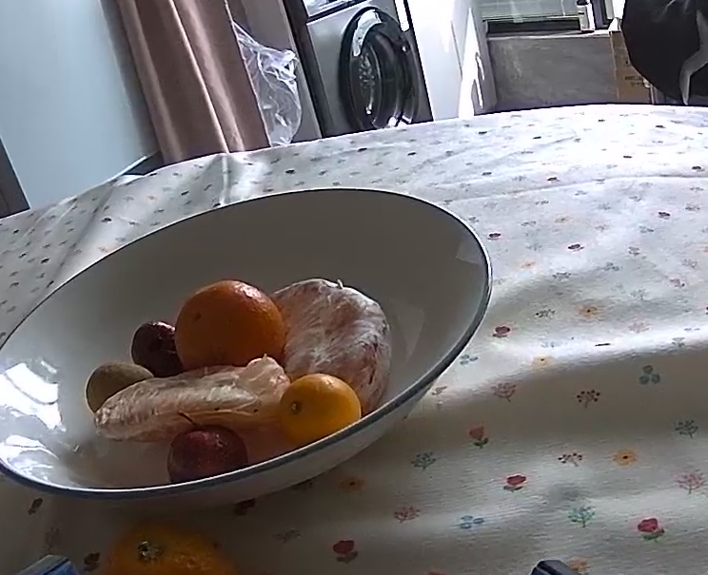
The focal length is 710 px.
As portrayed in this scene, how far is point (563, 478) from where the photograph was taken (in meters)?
0.208

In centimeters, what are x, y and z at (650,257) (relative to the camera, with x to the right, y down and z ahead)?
(13.5, -1.7, 30.6)

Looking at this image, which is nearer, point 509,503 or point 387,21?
point 509,503

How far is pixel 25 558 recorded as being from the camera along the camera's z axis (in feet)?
0.723

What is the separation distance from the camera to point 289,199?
0.353m

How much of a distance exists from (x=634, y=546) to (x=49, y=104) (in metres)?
1.151

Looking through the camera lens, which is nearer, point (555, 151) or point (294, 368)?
point (294, 368)

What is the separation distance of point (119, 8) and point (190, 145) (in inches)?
12.17

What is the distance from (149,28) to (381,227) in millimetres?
1102

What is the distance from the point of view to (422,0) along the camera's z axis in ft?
7.333

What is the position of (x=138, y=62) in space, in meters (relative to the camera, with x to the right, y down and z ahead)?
(-0.393, -0.434, 1.247)

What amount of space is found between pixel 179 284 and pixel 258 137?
3.775 ft

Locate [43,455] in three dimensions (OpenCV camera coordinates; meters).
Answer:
(-0.113, 0.059, 0.235)

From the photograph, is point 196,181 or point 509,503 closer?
point 509,503

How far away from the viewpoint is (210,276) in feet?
1.132

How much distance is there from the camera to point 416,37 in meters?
2.179

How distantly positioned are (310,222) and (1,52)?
0.918 meters

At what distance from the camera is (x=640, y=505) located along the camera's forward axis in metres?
0.191

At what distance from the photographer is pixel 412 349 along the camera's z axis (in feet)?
0.857

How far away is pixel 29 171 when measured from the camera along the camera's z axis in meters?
1.062

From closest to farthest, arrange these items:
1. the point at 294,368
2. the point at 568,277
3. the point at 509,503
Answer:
the point at 509,503
the point at 294,368
the point at 568,277

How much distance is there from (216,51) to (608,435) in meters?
1.293

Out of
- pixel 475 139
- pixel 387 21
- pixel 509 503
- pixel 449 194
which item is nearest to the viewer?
pixel 509 503
